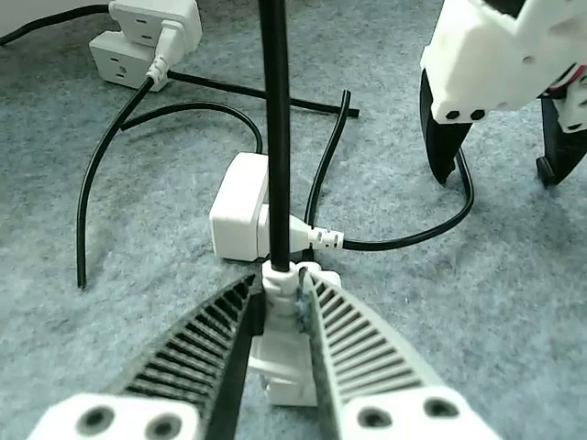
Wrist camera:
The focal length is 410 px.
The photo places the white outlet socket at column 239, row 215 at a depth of 17.4 cm.
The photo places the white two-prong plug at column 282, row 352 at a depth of 12.9 cm.
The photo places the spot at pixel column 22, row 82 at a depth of 30.2 cm.
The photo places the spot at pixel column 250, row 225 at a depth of 17.5 cm.
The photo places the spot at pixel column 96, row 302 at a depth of 18.3 cm.
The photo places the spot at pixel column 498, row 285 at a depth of 18.6 cm.
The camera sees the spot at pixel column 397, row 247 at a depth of 18.9 cm.
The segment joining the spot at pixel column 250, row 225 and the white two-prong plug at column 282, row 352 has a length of 6.2 cm.
